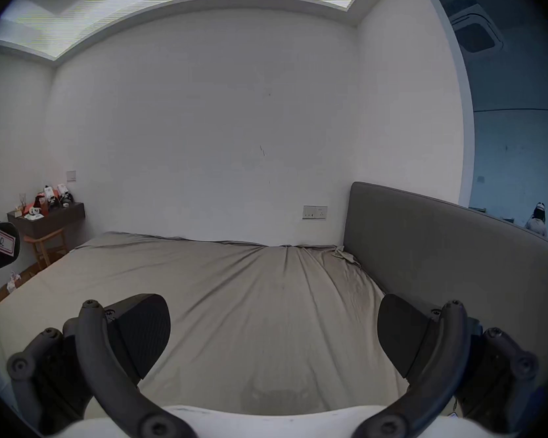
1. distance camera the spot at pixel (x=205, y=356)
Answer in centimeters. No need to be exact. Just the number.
46
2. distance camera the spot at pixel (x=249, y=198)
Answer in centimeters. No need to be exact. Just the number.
124
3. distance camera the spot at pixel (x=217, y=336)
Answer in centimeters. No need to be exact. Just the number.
55
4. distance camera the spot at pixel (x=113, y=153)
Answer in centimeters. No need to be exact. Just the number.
103
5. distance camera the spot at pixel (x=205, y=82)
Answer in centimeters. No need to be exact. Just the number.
98
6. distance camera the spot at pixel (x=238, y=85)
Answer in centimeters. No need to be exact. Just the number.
101
